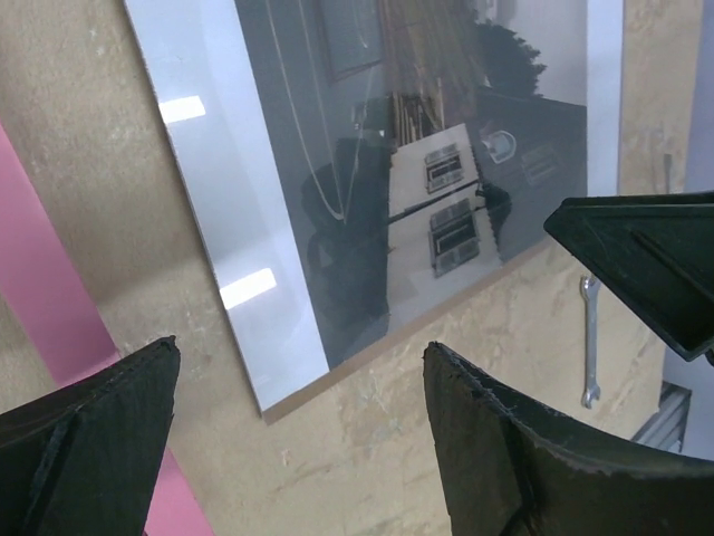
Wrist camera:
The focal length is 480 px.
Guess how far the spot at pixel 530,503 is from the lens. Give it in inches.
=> 2.9 inches
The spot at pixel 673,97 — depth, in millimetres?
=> 393 millimetres
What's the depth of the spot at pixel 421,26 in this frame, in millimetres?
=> 217 millimetres
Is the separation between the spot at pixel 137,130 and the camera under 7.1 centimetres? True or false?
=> false
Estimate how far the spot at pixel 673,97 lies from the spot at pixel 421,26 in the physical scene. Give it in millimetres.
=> 283 millimetres
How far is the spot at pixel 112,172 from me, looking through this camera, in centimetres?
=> 15.4 centimetres
